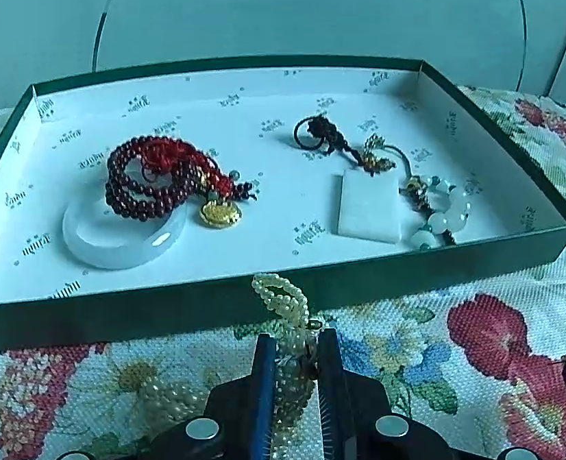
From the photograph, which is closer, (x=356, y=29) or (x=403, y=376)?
(x=403, y=376)

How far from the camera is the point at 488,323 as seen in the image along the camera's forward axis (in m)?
0.189

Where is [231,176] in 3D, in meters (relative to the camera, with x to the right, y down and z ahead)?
(-0.028, -0.029, 0.228)

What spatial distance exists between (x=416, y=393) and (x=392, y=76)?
0.893ft

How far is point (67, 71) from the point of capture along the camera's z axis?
1.140ft

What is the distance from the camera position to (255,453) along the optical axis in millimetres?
69

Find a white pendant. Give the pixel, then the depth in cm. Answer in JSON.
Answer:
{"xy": [368, 212], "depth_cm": 23.2}

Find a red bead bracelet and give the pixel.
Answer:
(163,175)

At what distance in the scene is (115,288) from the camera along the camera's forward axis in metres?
0.187

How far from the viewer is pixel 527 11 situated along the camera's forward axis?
1.262 feet

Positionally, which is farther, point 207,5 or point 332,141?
point 207,5

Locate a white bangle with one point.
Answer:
[122,243]

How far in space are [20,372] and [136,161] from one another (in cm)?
13.1

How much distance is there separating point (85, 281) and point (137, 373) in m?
0.057

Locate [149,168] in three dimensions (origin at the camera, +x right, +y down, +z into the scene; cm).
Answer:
(-7.3, -3.4, 22.1)

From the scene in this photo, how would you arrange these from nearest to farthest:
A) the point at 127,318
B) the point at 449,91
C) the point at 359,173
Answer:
the point at 127,318 → the point at 359,173 → the point at 449,91

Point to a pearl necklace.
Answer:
(286, 305)

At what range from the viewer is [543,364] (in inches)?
6.75

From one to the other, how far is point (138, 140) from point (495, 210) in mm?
228

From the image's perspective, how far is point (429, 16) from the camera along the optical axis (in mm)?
380

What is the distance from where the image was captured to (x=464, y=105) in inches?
11.50
